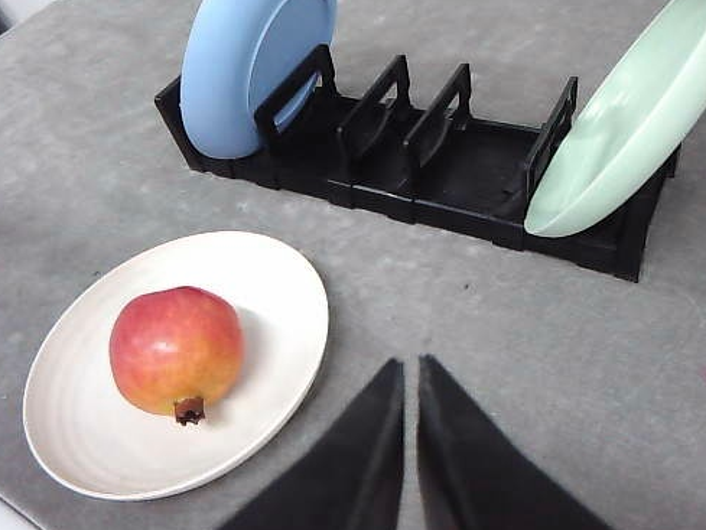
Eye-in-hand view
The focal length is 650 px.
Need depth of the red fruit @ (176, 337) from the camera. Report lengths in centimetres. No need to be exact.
38 cm

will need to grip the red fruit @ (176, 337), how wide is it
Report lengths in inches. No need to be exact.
3 in

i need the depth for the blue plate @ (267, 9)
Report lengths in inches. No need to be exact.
18 in

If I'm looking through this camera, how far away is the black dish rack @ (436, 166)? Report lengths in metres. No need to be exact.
0.53 m

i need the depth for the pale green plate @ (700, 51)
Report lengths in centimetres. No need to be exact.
32 cm

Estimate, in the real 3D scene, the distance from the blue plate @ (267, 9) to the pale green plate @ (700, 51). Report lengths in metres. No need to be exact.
0.29 m

